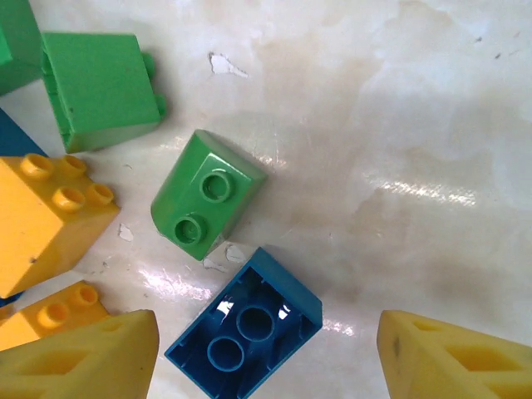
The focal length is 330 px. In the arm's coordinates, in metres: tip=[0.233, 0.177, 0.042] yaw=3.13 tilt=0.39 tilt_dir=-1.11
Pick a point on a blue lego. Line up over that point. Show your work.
Blue lego: pixel (264, 315)
Going straight down, the gripper lands at: (276, 304)
Error right in the image ≈ -0.006 m
Error up in the image ≈ -0.007 m
Image right, in the arm's axes = (cos(yaw), sin(yaw)) = (cos(3.13), sin(3.13)) = (-1.000, 0.012)
Image up, in the arm's axes = (-sin(yaw), cos(yaw)) = (-0.012, -1.000)
Move = error right × image right + error up × image up = -0.006 × (-1.000, 0.012) + (-0.007) × (-0.012, -1.000) = (0.006, 0.007) m
Goal = tip + move = (0.233, 0.177) + (0.006, 0.007) = (0.239, 0.184) m
Length of the move = √(0.006² + 0.007²) = 0.009 m
Lined up before the move (within 0.02 m)? 0.009 < 0.02, so yes
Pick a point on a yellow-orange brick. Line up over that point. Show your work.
Yellow-orange brick: pixel (56, 211)
Going straight down, the gripper lands at: (276, 304)
Error right in the image ≈ -0.071 m
Error up in the image ≈ 0.032 m
Image right, in the arm's axes = (cos(yaw), sin(yaw)) = (cos(3.13), sin(3.13)) = (-1.000, 0.012)
Image up, in the arm's axes = (-sin(yaw), cos(yaw)) = (-0.012, -1.000)
Move = error right × image right + error up × image up = -0.071 × (-1.000, 0.012) + 0.032 × (-0.012, -1.000) = (0.071, -0.033) m
Goal = tip + move = (0.233, 0.177) + (0.071, -0.033) = (0.304, 0.144) m
Length of the move = √(0.071² + (-0.033)²) = 0.078 m
Lined up before the move (within 0.02 m)? 0.078 ≥ 0.02, so no
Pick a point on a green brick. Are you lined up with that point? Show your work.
Green brick: pixel (105, 105)
Going straight down, the gripper lands at: (276, 304)
Error right in the image ≈ -0.055 m
Error up in the image ≈ 0.066 m
Image right, in the arm's axes = (cos(yaw), sin(yaw)) = (cos(3.13), sin(3.13)) = (-1.000, 0.012)
Image up, in the arm's axes = (-sin(yaw), cos(yaw)) = (-0.012, -1.000)
Move = error right × image right + error up × image up = -0.055 × (-1.000, 0.012) + 0.066 × (-0.012, -1.000) = (0.054, -0.067) m
Goal = tip + move = (0.233, 0.177) + (0.054, -0.067) = (0.287, 0.110) m
Length of the move = √(0.054² + (-0.067)²) = 0.086 m
Lined up (within 0.02 m)? 0.086 ≥ 0.02, so no
